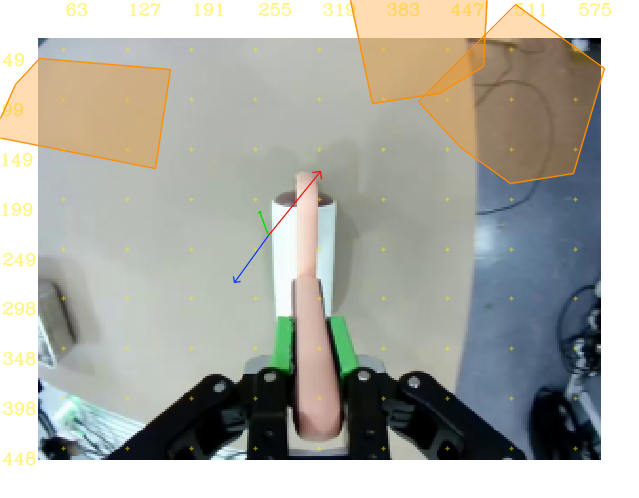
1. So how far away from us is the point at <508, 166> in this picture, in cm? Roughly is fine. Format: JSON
{"result_cm": 99}
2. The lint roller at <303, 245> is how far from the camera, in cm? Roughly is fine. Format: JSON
{"result_cm": 18}
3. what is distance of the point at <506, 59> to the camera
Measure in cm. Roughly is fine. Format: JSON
{"result_cm": 87}
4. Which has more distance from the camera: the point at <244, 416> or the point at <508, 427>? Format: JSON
{"result": "point at <508, 427>"}
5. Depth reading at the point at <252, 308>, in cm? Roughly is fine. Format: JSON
{"result_cm": 29}
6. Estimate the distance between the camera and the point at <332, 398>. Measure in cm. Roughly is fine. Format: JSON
{"result_cm": 10}
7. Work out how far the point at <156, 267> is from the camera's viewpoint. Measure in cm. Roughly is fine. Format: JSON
{"result_cm": 30}
